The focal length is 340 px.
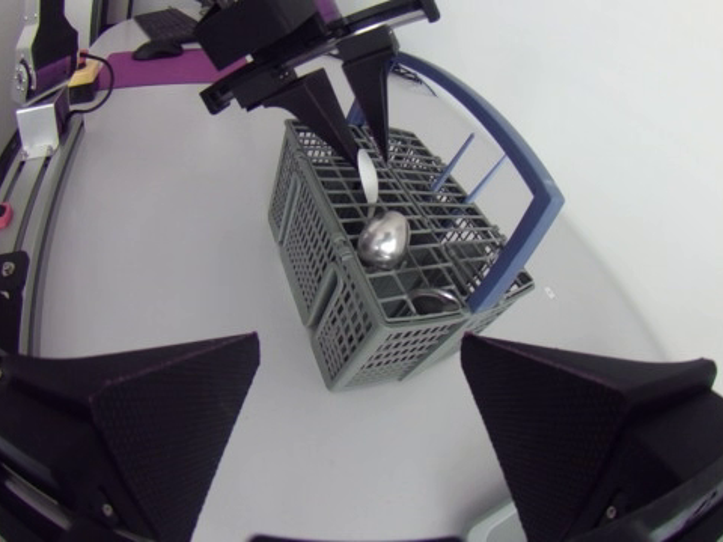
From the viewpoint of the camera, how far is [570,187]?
651 millimetres

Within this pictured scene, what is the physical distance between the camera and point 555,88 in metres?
0.619

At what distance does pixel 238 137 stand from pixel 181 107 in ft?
0.450

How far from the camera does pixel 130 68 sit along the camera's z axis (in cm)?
49.9

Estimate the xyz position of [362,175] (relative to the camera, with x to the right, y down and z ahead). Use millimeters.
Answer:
(0, -65, 228)

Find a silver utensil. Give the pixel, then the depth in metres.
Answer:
(369, 179), 0.230 metres

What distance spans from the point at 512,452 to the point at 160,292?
11.48 inches

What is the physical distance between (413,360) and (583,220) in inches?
24.16

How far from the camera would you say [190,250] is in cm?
30.5

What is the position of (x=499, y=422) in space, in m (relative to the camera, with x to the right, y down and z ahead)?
(0.036, 0.040, 0.079)

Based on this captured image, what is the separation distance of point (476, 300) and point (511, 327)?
223 millimetres

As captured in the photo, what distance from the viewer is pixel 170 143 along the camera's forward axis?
39.5cm

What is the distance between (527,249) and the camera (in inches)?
6.80

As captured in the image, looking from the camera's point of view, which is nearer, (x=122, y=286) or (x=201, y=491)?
(x=201, y=491)

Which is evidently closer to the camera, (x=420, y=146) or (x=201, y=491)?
(x=201, y=491)

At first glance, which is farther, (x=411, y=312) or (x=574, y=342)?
(x=574, y=342)

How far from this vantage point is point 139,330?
23.8 cm

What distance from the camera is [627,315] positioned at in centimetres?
52.1
